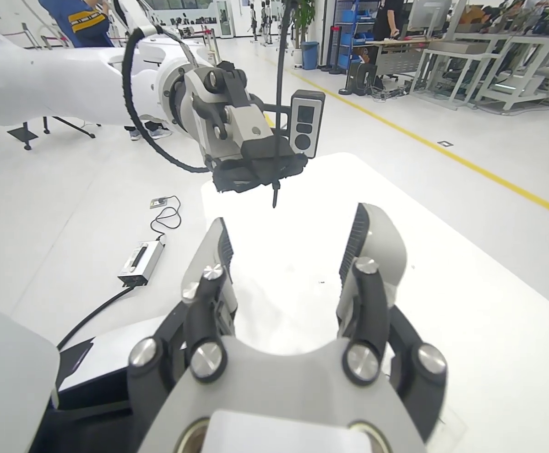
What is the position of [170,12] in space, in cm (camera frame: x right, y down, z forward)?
(-264.4, -549.2, 511.8)

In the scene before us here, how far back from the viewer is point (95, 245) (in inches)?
57.52

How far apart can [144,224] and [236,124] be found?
172.2cm

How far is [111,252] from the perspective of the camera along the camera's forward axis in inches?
55.44

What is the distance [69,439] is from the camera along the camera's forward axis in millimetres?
491

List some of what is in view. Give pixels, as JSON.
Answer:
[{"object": "zip tie", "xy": [279, 82]}, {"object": "cable", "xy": [104, 306]}]

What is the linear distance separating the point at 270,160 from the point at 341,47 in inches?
218.59

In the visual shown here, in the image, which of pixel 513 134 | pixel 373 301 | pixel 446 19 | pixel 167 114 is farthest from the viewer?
pixel 446 19

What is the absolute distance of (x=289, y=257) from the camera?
1.569 ft

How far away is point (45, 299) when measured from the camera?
3.984 ft

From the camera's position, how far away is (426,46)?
2858 mm

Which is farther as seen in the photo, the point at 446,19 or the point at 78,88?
the point at 446,19

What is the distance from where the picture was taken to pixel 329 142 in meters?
2.301

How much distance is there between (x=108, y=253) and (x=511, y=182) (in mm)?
3119

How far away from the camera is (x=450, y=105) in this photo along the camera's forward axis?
2.719 metres

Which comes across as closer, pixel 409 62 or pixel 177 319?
pixel 177 319

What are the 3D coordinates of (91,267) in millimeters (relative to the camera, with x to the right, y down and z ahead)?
(-1108, 246, 1334)

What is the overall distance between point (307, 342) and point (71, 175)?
110.49 inches
